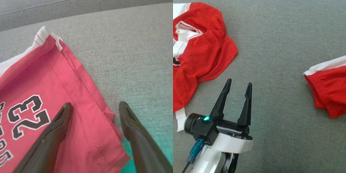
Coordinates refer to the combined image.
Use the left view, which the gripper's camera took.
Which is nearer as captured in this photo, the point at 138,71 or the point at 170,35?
the point at 138,71

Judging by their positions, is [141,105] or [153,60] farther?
[153,60]

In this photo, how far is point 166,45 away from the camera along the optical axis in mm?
129

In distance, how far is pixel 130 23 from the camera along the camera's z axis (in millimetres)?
157

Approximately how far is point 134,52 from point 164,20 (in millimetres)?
75

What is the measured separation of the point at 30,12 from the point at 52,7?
0.210 ft

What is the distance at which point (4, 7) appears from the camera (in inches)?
13.94

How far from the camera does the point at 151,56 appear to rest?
12.3cm

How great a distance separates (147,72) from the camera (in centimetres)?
11.2

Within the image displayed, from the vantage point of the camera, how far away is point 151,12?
166mm

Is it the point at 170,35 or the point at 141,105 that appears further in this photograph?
the point at 170,35

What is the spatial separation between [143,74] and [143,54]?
0.085ft

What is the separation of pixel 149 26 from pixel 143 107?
0.370 feet

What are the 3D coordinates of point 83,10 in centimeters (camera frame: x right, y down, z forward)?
(-0.8, -18.9, 30.8)

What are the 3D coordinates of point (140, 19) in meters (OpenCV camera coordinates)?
(0.072, -0.090, 0.160)

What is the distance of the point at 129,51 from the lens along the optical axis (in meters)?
0.13

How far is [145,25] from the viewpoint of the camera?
5.99 inches
